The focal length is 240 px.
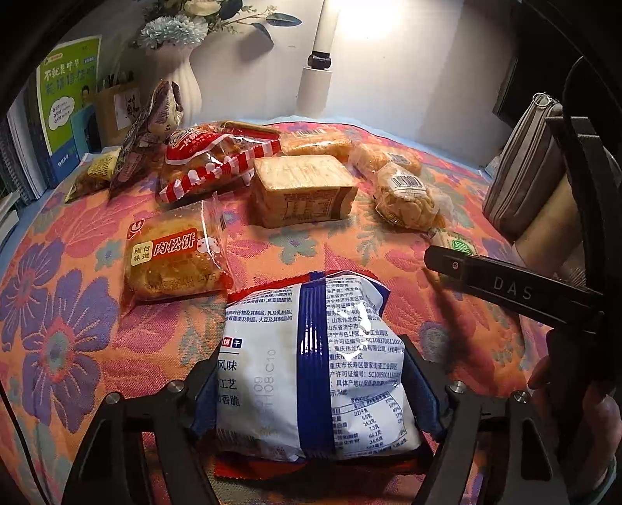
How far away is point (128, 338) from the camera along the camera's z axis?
0.103 meters

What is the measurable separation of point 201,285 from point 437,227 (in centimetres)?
19.4

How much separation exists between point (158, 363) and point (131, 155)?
0.183m

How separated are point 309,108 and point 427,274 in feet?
1.013

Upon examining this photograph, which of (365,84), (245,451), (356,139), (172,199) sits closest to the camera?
(245,451)

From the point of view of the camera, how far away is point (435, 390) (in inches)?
2.65

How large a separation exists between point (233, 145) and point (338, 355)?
175 mm

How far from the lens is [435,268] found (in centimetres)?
15.8

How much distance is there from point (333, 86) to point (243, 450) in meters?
0.497

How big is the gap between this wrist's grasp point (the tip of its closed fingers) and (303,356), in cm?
5.7

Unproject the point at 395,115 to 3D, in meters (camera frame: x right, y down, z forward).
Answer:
(0.171, -0.329, 0.394)

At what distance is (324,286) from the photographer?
0.328 feet

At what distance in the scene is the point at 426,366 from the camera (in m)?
0.079

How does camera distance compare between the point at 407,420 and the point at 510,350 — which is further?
the point at 510,350

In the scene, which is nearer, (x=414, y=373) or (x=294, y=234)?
(x=414, y=373)

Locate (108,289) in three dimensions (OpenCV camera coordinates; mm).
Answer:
(-136, 10, 116)

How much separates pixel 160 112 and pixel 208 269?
15.9 cm

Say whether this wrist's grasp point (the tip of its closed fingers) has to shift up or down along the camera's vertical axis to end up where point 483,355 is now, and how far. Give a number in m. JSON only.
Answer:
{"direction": "down", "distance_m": 0.023}

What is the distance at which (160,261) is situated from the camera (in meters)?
0.110

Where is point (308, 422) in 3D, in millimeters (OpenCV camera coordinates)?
(-1, 45, 63)

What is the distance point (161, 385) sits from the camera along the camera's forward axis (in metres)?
0.093

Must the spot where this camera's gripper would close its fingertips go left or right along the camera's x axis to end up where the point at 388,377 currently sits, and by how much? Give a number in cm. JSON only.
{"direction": "right", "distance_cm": 2.6}

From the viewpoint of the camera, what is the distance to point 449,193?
0.892ft

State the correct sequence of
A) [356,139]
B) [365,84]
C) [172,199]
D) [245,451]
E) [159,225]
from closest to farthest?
[245,451]
[159,225]
[172,199]
[356,139]
[365,84]

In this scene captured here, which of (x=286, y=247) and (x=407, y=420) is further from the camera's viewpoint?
(x=286, y=247)

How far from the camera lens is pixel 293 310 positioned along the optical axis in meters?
0.089

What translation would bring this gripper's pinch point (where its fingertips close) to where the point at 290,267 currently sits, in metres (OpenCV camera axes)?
(-0.014, -0.039, 0.024)
